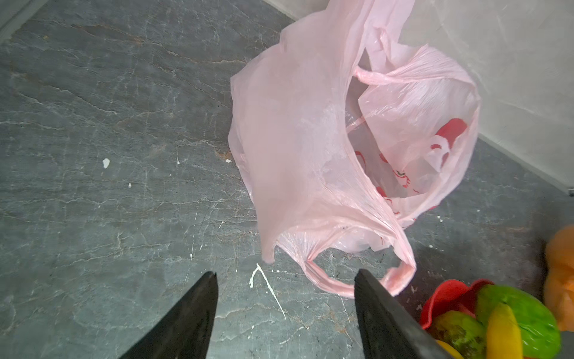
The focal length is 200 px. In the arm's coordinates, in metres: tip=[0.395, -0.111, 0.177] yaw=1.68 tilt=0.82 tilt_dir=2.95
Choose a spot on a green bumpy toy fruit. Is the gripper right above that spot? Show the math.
Green bumpy toy fruit: pixel (521, 303)
Where the gripper would land: (242, 259)
Error right in the image: about 0.328 m
Error up in the image: about -0.050 m
Image right, in the arm's axes = (cos(yaw), sin(yaw)) = (cos(1.68), sin(1.68)) = (-0.109, 0.994)
Image up, in the arm's axes = (-sin(yaw), cos(yaw)) = (-0.994, -0.109)
Move = error right * image right + error up * image up = 0.328 * (-0.109, 0.994) + (-0.050) * (-0.994, -0.109) = (0.014, 0.331) m
Target = tip + move = (0.395, -0.111) + (0.014, 0.331) = (0.409, 0.220) m
Distance to move = sqrt(0.014^2 + 0.331^2) = 0.331 m
Lined up (within 0.02 m)? 0.331 >= 0.02, so no
